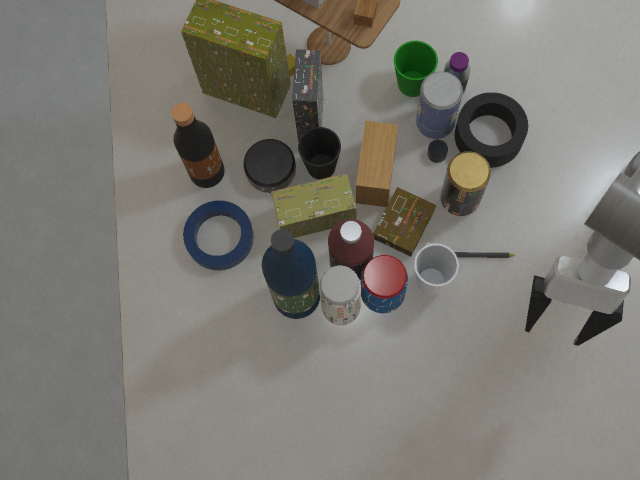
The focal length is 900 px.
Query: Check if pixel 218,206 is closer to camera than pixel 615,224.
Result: no
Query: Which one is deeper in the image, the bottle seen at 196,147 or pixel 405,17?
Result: pixel 405,17
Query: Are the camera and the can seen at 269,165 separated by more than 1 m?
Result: yes
